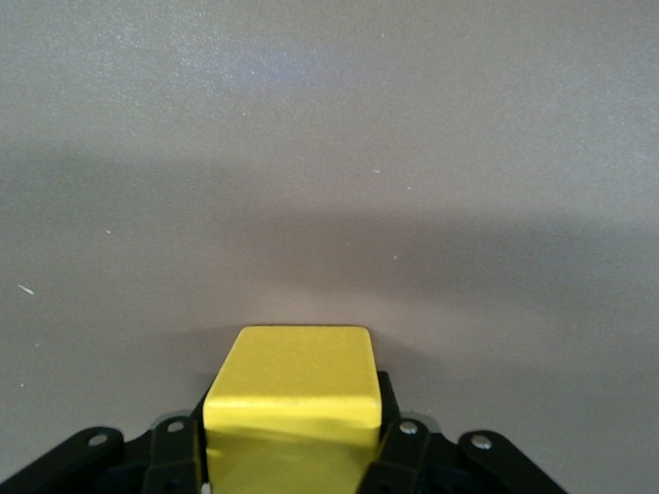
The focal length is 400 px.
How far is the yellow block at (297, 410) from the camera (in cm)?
11.1
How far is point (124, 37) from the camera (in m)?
0.13
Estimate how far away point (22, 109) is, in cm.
13.9
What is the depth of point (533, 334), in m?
0.16
